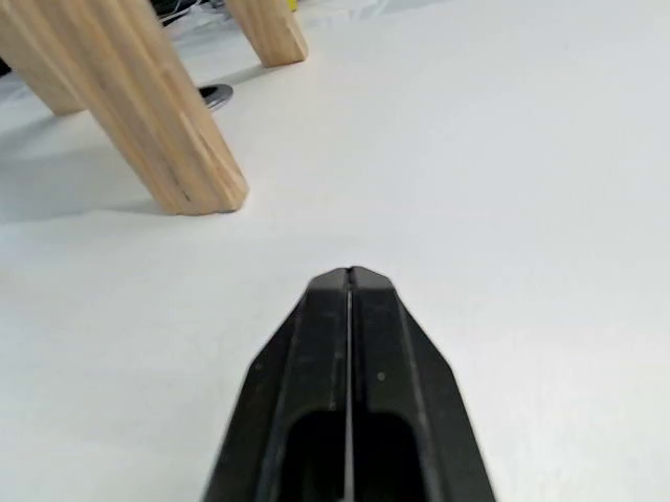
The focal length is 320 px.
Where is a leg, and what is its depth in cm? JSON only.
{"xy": [110, 44], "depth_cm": 12.0}
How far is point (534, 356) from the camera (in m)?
0.091
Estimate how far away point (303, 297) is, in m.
0.078
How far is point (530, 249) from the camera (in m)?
0.113
